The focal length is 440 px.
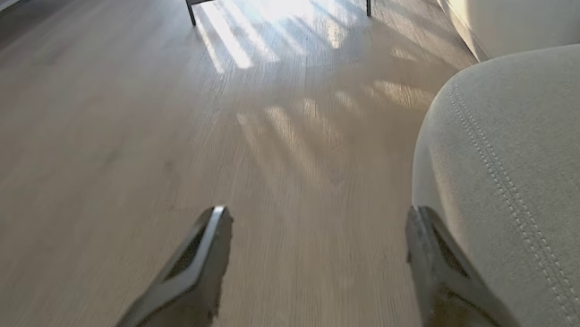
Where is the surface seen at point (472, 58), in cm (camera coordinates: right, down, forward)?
(50.4, -29.0, 118.2)

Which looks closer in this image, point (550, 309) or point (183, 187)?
point (550, 309)

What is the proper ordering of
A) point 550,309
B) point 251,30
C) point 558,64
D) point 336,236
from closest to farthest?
point 550,309 < point 558,64 < point 336,236 < point 251,30

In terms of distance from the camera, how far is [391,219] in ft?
2.511

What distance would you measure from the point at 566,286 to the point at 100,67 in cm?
159.8

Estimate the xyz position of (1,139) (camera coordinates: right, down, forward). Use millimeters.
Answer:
(-800, -68, 1256)

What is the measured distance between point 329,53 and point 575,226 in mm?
1157

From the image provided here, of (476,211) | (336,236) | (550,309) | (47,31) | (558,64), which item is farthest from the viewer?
(47,31)

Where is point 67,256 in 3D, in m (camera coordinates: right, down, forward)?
(-0.408, 0.171, 0.838)

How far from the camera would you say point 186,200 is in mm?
905

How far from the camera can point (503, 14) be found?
0.863 meters

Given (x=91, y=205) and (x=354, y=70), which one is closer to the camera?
(x=91, y=205)

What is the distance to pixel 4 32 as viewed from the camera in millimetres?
2121

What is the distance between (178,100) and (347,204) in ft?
2.180

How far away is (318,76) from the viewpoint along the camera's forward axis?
4.071 ft

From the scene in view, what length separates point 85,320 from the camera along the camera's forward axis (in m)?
0.715

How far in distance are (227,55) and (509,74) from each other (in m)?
1.160

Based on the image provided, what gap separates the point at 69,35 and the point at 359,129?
1.528 m

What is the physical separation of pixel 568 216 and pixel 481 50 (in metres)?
0.854

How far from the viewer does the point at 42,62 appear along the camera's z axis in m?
1.699

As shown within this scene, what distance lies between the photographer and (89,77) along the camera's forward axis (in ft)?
4.942

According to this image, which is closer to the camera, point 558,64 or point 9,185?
point 558,64

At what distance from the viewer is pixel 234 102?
119.9 cm
